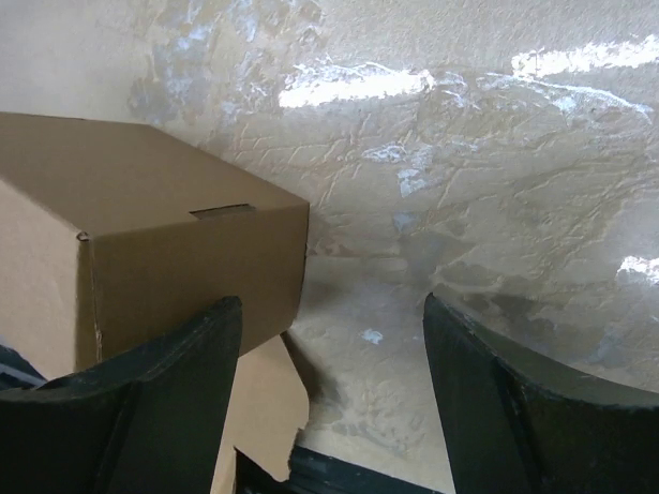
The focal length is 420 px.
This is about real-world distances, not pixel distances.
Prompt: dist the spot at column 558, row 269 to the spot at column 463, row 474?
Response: About 3.1 inches.

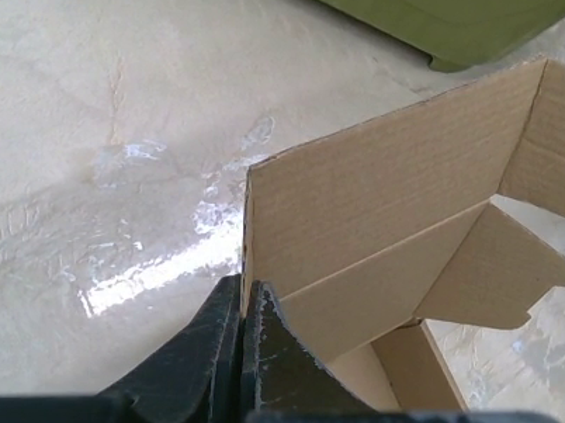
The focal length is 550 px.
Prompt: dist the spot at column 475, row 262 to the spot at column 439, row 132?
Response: About 3.6 inches.

